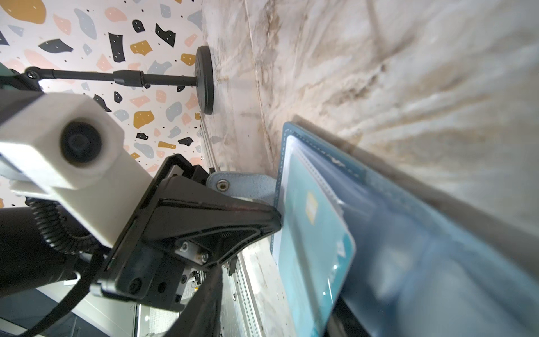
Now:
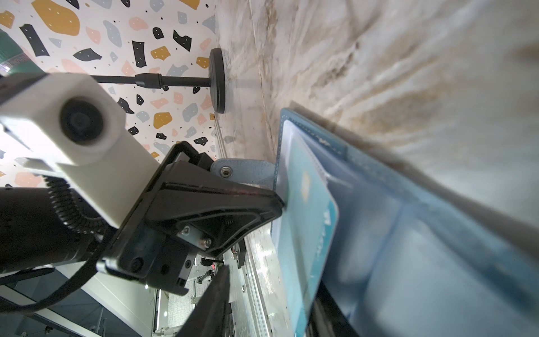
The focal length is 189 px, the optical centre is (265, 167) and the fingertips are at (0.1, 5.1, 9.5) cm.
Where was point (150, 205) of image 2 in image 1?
[148, 224]
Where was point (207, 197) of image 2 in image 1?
[208, 214]
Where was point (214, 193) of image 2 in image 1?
[214, 210]
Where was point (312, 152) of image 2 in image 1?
[321, 176]
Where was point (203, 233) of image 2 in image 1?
[201, 247]
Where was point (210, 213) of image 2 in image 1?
[210, 230]
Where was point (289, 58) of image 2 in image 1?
[294, 69]
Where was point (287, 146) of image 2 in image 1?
[290, 160]
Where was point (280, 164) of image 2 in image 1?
[282, 179]
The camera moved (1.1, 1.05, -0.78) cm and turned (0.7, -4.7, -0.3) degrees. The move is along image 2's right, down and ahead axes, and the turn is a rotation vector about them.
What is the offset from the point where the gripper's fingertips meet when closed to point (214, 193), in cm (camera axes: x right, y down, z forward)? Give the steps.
Same point in image 1: (214, 210)
Lens distortion: small, but non-square pixels can throw off triangulation
Depth ≈ 11.6 cm
Right of the camera = (x - centre x) · depth / focal length = (214 - 265) · 11.6 / 189 = -3.1 cm
Down from the camera = (y - centre y) · depth / focal length = (193 - 167) · 11.6 / 189 = 1.6 cm
Offset = (right, down, depth) - fingertips = (-3.1, 1.6, 11.6) - (0.1, 5.1, 9.5) = (-3.2, -3.5, 2.1) cm
Between the fingers? no
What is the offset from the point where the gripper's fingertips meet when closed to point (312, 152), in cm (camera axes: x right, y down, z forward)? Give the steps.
Same point in image 1: (321, 176)
Lens distortion: small
Without the rotation = (321, 176) rotated by (-0.7, 4.7, 0.3) degrees = (338, 179)
Parallax in y = 179 - 152 = 27 px
Pixels from centre = 179 - 167 = 12 px
Depth = (focal length · move down - pixels from centre · move ahead) / parallax = (189 · 1.05 - 12 · (-0.78)) / 27 = (198.45 - (-9.36)) / 27 = 207.81 / 27 = 7.7 cm
Right of the camera = (x - centre x) · depth / focal length = (312 - 265) · 7.7 / 189 = 1.9 cm
Down from the camera = (y - centre y) · depth / focal length = (152 - 167) · 7.7 / 189 = -0.6 cm
Offset = (right, down, depth) - fingertips = (1.9, -0.6, 7.7) - (0.1, 5.1, 9.5) = (1.8, -5.7, -1.8) cm
Between the fingers? no
